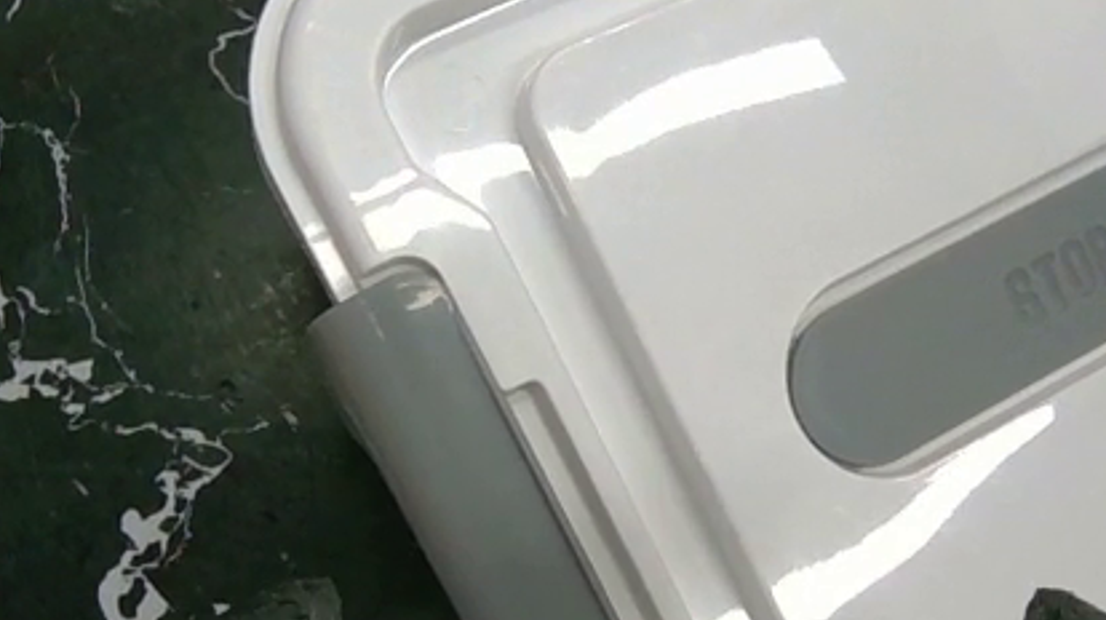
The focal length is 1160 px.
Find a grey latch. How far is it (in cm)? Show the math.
Pixel: (418, 396)
Edge pixels: (452, 595), (568, 535)
Apparent span = sqrt((568 - 452)**2 + (595 - 535)**2) = 131 px
Actual span ~ 2.1 cm
Distance from the camera = focal length * actual span / apparent span = 1160 * 2.1 / 131 = 18.6 cm
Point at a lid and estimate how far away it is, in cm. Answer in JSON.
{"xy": [1016, 188], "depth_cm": 21.5}
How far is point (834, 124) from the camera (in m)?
0.205
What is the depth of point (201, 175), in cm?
32.0
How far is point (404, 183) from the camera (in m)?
0.184
